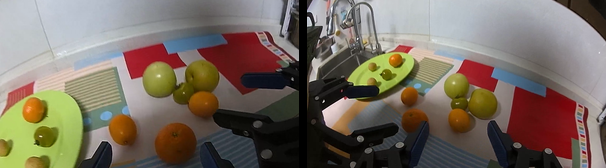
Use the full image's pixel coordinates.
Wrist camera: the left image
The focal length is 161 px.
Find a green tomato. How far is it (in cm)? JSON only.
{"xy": [183, 93], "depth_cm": 20.7}
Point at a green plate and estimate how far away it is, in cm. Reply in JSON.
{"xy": [67, 117], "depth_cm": 19.6}
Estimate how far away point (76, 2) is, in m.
0.232
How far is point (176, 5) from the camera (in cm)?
30.2
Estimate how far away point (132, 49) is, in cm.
32.0
